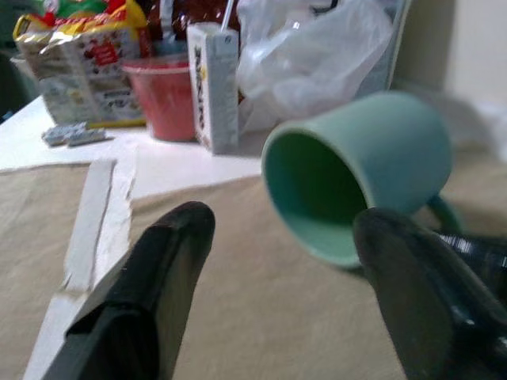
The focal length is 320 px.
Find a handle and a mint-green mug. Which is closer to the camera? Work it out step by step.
Handle: pixel (444, 211), depth ≈ 19.0 cm
Mint-green mug: pixel (375, 152), depth ≈ 15.5 cm
Depths: 15.5 < 19.0
Answer: mint-green mug
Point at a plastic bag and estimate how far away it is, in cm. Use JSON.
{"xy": [305, 62], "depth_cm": 26.2}
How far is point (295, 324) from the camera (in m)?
0.161
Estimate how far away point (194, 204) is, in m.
0.103
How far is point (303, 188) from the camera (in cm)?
22.0
